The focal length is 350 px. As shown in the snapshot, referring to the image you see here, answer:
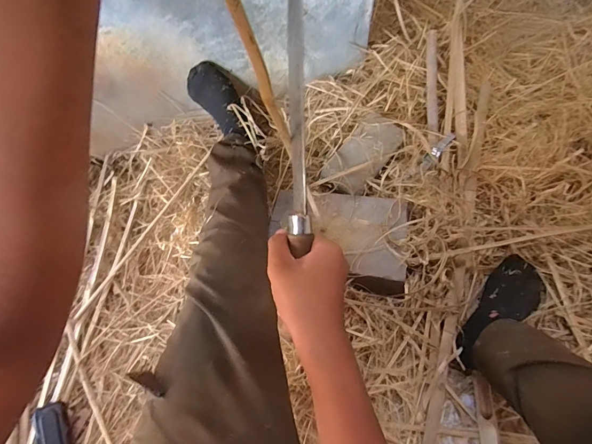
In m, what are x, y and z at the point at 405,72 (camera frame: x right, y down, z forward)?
(0.268, -0.364, 0.841)

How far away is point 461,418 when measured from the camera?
0.63m

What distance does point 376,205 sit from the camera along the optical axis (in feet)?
2.31

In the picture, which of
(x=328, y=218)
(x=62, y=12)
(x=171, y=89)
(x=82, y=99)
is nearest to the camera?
(x=62, y=12)

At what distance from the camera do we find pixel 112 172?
90.3 centimetres

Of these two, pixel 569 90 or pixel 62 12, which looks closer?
pixel 62 12

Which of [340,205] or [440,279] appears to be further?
[340,205]

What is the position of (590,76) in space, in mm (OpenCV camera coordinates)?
(605, -298, 711)

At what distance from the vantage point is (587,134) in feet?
2.12

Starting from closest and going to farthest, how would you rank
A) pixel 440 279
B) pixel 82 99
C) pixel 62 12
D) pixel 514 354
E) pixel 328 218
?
1. pixel 62 12
2. pixel 82 99
3. pixel 514 354
4. pixel 440 279
5. pixel 328 218

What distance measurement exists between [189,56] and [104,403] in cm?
72.8

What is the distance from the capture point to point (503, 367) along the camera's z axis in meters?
0.50

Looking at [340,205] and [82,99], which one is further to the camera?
[340,205]

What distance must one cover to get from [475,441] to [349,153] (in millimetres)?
608

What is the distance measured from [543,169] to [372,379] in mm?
516

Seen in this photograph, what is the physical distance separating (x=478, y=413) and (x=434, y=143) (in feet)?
1.77

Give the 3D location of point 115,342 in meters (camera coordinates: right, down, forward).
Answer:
(-0.378, 0.253, 0.727)

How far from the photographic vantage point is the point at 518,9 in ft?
3.21

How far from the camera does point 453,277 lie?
26.01 inches

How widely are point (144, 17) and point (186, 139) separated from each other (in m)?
0.30

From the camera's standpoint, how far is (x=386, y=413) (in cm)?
63.5

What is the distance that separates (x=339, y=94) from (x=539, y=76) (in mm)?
450

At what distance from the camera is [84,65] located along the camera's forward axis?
160 millimetres
